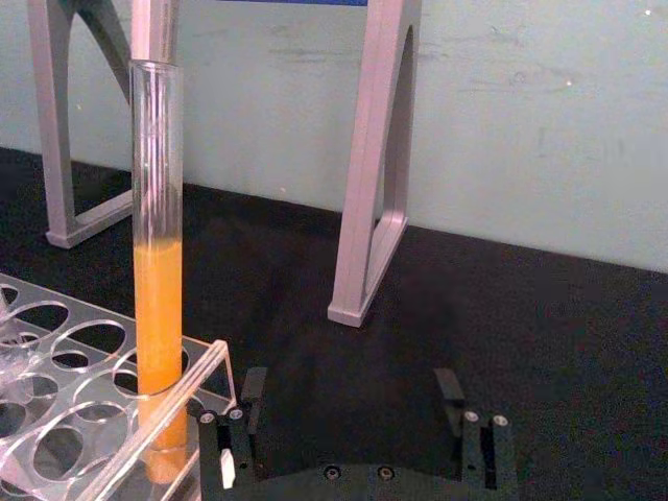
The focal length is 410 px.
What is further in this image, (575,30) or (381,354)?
(575,30)

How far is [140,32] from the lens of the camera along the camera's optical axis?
0.27 meters

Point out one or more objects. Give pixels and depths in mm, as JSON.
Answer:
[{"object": "test tube", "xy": [160, 303], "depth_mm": 161}]

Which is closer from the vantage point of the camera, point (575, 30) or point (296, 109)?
point (575, 30)

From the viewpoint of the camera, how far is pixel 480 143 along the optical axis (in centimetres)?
38.0

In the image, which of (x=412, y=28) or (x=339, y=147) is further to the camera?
(x=339, y=147)

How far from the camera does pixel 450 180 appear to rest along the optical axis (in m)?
0.41

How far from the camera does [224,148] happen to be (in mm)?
481

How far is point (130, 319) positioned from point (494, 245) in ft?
1.10

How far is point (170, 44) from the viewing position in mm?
279

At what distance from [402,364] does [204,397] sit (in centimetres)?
13.6

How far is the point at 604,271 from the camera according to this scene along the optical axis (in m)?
0.37

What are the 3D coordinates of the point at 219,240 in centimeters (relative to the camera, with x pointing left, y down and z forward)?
(10.9, -1.0, 40.0)

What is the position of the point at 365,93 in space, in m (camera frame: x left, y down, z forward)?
(-0.021, -0.097, 0.252)

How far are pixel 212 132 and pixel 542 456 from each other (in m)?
0.44

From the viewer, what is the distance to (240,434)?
13.2 cm

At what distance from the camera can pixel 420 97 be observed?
0.38m

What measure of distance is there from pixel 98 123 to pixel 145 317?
476mm
